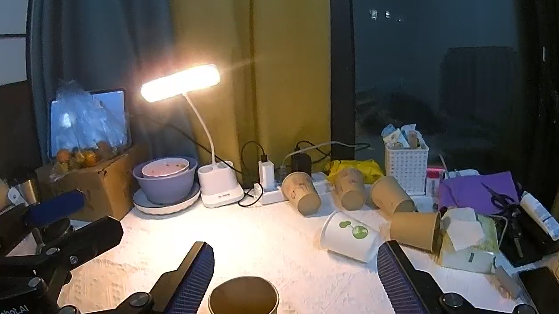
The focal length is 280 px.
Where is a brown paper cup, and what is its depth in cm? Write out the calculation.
Location: (387, 193)
Opposite edges: (379, 208), (403, 189)
Size in pixels = √((403 - 379)² + (208 - 189)²) = 31 px
Physical size ≈ 6.1 cm
Distance = focal length × physical size / size in pixels = 280 × 6.1 / 31 = 55.1 cm
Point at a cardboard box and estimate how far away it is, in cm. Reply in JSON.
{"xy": [109, 185], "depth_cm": 49.9}
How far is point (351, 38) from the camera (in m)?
0.64
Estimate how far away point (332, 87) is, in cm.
67.1
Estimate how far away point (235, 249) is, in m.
0.47
